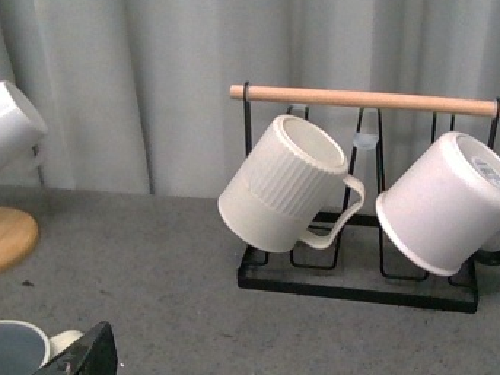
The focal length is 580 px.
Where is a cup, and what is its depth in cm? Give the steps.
Location: (280, 188)
Endpoints: (256, 247), (333, 140)
Size in pixels = √((333 − 256)² + (247 − 140)²) = 132 px
True size ≈ 11.6 cm
Depth = focal length × true size ÷ size in pixels = 580 × 11.6 ÷ 132 = 51.0 cm
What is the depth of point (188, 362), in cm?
47.8
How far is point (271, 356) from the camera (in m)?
0.482
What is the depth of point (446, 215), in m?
0.456
